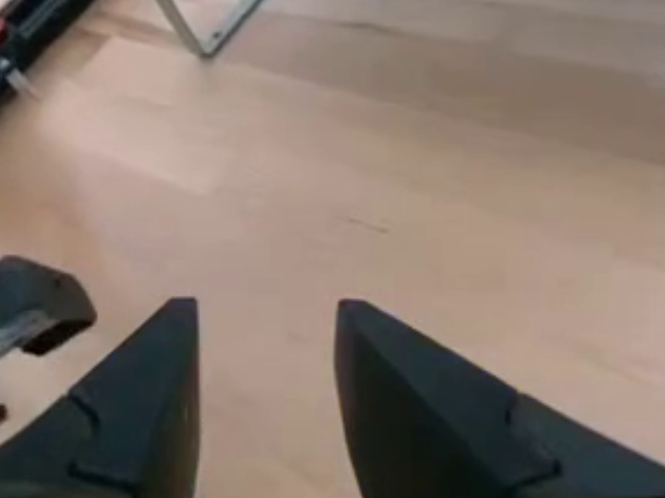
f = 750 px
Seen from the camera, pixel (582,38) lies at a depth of 39.0 cm.
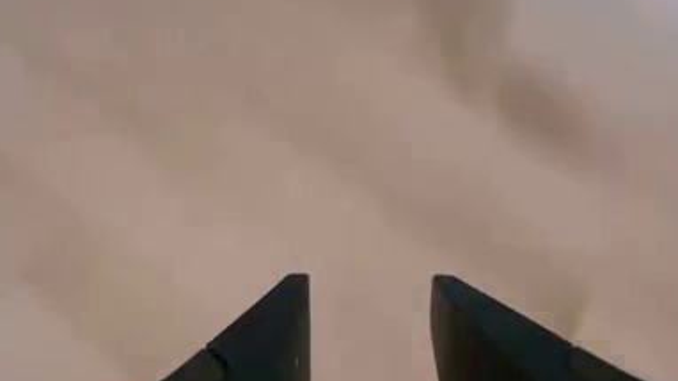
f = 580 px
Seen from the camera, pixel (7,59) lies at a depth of 31.4 cm.
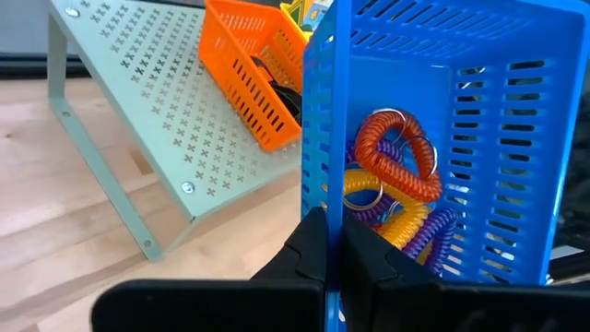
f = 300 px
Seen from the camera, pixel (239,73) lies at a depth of 27.2 cm.
